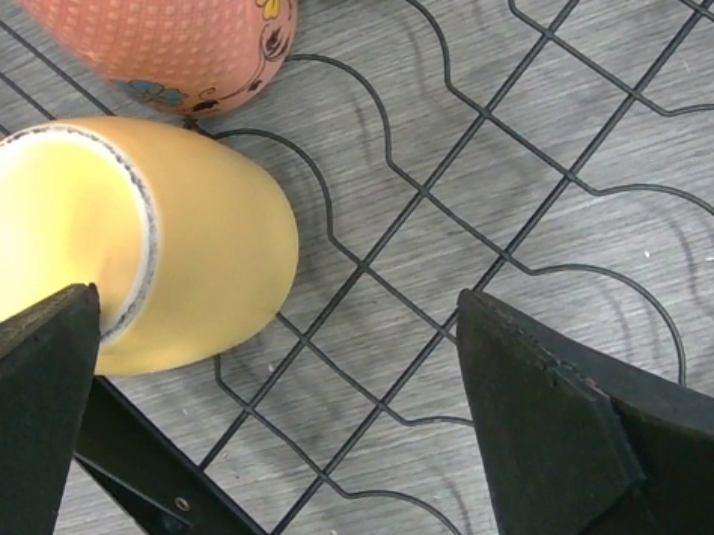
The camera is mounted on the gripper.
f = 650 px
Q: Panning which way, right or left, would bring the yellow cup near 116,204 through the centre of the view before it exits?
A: left
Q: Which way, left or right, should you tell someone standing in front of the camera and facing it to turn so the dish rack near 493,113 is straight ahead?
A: left
